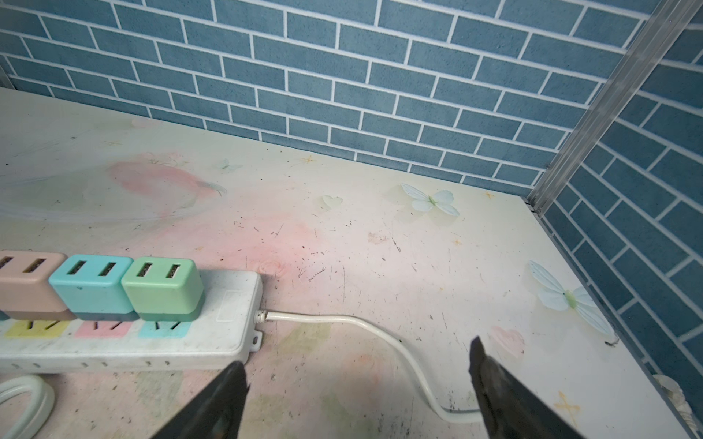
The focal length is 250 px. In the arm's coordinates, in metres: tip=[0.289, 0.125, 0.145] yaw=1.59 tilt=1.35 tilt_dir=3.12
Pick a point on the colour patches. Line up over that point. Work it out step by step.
Colour patches: pixel (97, 328)
Going straight down, the gripper lands: below the picture
Offset right in the picture ≈ -0.186 m
Offset up in the picture ≈ 0.065 m
Picture right, in the arm's axes = (cos(yaw), sin(yaw)) = (cos(1.59), sin(1.59)) = (-0.019, 1.000)
Picture up, in the arm's axes = (-sin(yaw), cos(yaw)) = (-1.000, -0.019)
Move = offset right * picture right + offset up * picture up = -0.186 * (-0.019, 1.000) + 0.065 * (-1.000, -0.019) = (-0.061, -0.187) m
Goal = tip + move = (0.289, 0.125) + (-0.061, -0.187) = (0.228, -0.062) m
Length of the move = sqrt((-0.061)^2 + (-0.187)^2) = 0.197 m
Lined up before the move (within 0.02 m)? 0.197 >= 0.02, so no
